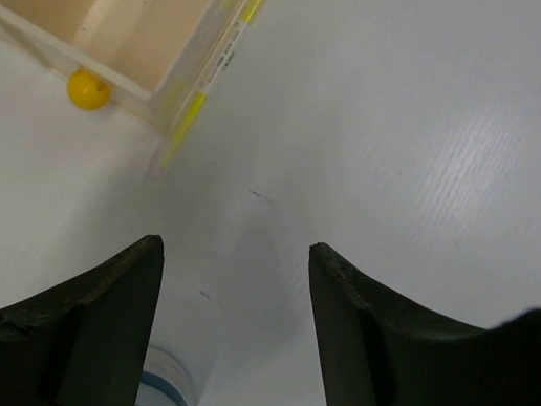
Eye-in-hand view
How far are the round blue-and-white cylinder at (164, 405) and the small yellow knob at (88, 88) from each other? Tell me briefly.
About 5.6 in apart.
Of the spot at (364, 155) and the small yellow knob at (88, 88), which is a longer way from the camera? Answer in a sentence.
The spot at (364, 155) is more distant.
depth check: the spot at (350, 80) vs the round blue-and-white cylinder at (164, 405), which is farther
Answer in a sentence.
That's the spot at (350, 80).
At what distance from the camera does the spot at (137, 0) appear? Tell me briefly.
8.9 in.
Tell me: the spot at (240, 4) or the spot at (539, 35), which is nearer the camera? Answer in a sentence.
The spot at (240, 4) sits closer.
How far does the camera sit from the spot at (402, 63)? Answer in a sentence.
The camera is 10.1 in from the spot at (402, 63).
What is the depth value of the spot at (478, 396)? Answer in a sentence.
The camera is 1.8 in from the spot at (478, 396).
